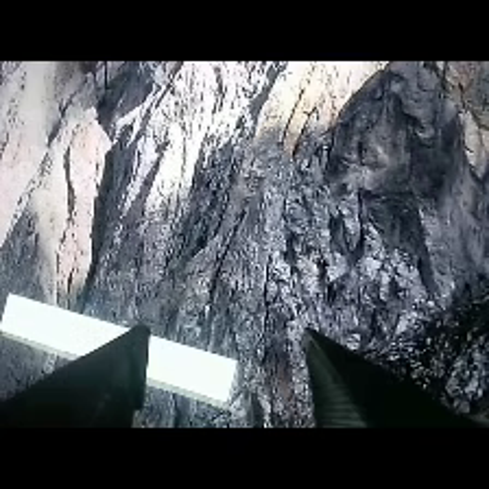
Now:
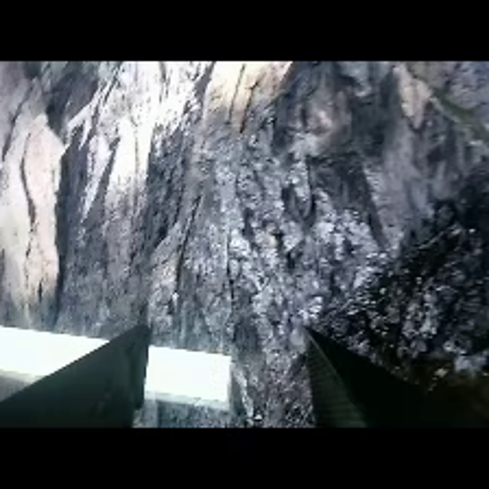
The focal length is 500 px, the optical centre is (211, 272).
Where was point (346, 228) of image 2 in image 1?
[393, 268]
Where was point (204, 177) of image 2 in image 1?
[250, 194]
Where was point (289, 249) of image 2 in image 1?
[331, 280]
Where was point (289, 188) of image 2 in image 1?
[338, 219]
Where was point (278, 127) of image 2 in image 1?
[332, 156]
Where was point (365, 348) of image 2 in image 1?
hidden
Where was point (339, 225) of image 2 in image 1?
[387, 264]
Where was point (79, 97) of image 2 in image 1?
[132, 96]
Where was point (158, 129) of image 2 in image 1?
[208, 140]
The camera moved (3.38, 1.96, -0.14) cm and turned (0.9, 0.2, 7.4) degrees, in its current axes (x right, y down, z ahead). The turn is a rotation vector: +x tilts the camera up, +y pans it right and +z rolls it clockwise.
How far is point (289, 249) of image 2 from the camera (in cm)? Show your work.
Same point in image 1: (331, 280)
Lens distortion: small
Without the rotation = (331, 280) rotated by (-0.9, -0.2, -7.4) degrees = (330, 272)
Parallax in x = 330 - 289 = 41 px
Pixels from centre = 330 - 211 = 119 px
Depth = (focal length * move right - pixels from centre * move ahead) / parallax = (500 * 3.38 - 119 * (-0.14)) / 41 = (1690 - (-16.66)) / 41 = 1706.66 / 41 = 41.6 cm
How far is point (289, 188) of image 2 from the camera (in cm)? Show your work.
Same point in image 1: (338, 219)
Lens distortion: small
Without the rotation = (338, 219) rotated by (-0.9, -0.2, -7.4) degrees = (329, 211)
Parallax in x = 329 - 289 = 40 px
Pixels from centre = 329 - 211 = 118 px
Depth = (focal length * move right - pixels from centre * move ahead) / parallax = (500 * 3.38 - 118 * (-0.14)) / 40 = (1690 - (-16.52)) / 40 = 1706.52 / 40 = 42.7 cm
